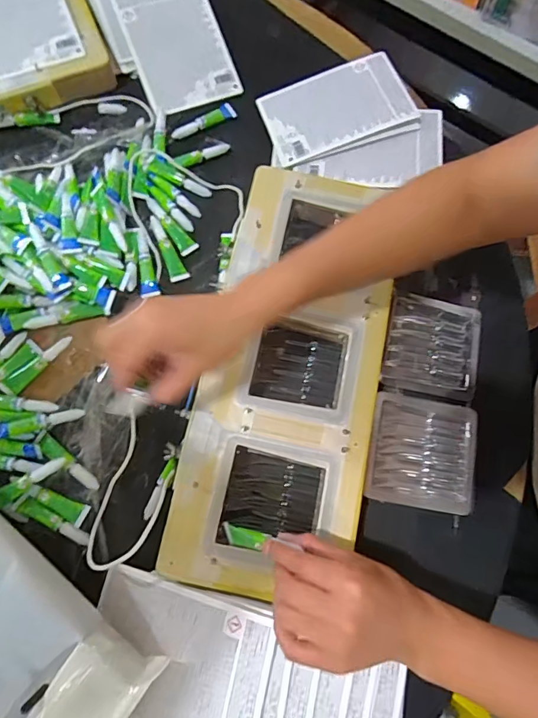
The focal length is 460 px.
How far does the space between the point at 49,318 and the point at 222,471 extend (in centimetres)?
23.7

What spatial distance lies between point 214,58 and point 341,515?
0.554 meters

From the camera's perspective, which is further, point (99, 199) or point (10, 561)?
point (99, 199)

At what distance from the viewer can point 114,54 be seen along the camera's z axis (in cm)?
57.4

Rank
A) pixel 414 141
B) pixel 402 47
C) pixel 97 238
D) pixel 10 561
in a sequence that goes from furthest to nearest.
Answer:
pixel 402 47 > pixel 414 141 > pixel 97 238 > pixel 10 561

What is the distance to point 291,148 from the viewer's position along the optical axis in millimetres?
546

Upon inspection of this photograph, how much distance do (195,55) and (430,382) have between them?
490 mm

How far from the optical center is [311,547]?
1.198 feet

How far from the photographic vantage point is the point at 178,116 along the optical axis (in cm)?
57.5

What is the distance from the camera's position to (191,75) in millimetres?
573

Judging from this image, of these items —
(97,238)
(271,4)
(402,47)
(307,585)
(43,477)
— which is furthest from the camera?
(402,47)

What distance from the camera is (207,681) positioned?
1.208 ft

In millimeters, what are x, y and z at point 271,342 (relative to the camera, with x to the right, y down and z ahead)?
(3, -16, 463)

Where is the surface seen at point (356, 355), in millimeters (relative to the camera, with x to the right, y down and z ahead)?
(89, -4, 466)

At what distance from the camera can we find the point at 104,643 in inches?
13.89

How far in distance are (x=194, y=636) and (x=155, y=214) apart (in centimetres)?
42.6

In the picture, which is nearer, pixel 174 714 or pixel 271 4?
pixel 174 714

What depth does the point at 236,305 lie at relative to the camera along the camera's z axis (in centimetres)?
36.6

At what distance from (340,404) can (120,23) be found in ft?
1.783

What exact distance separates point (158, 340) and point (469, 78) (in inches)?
26.06

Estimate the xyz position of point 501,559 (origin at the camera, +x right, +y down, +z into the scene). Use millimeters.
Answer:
(221, 191, 438)

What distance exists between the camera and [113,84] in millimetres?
578

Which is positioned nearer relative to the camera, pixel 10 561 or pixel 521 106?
pixel 10 561
